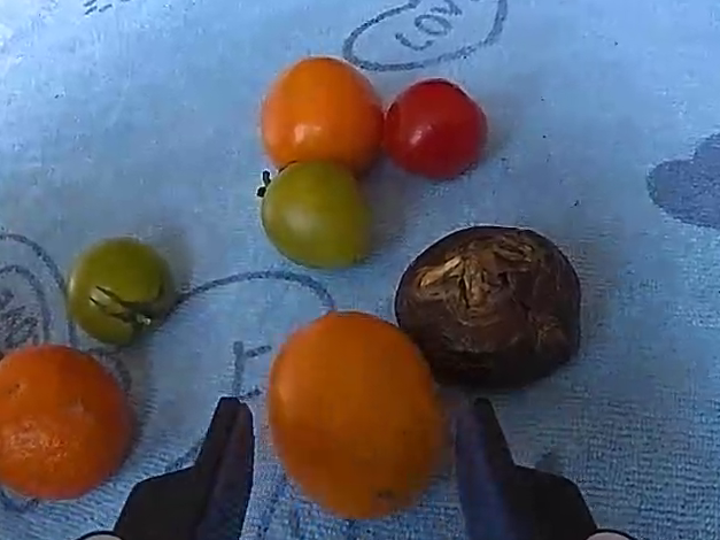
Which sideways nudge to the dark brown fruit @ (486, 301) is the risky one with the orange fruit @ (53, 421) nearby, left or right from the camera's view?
Left.
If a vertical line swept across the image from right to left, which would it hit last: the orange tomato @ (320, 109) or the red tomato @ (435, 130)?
The orange tomato.
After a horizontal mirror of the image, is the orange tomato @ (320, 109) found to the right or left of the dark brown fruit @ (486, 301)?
Right.
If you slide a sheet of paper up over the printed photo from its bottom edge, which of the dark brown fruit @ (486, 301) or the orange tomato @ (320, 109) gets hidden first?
The dark brown fruit.
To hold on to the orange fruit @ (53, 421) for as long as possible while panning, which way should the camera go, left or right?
Left.
